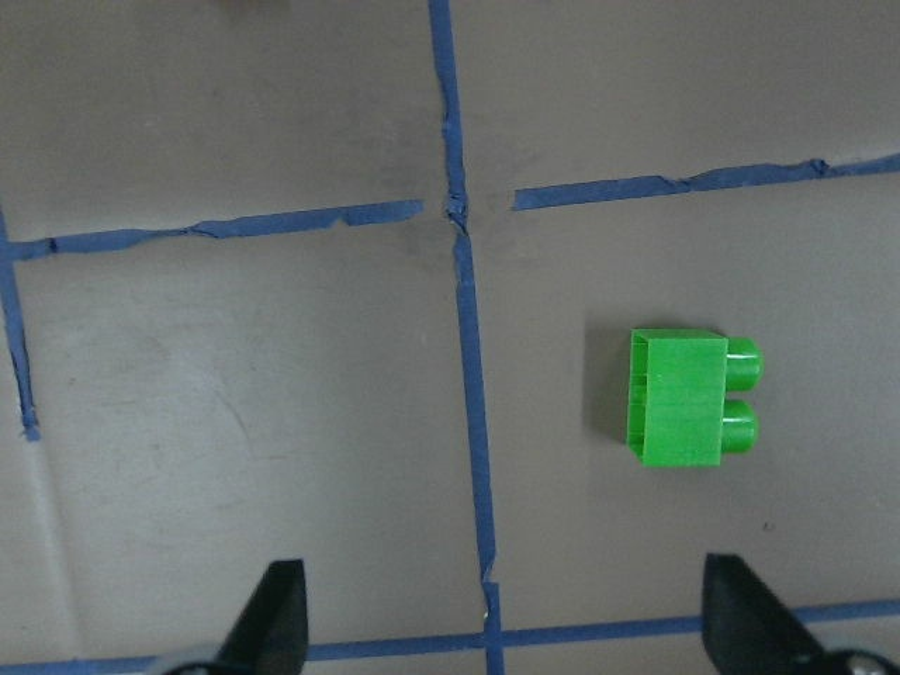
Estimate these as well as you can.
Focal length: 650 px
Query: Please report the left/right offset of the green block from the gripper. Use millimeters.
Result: Right 97 millimetres
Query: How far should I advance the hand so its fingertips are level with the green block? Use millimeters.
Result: 153 millimetres
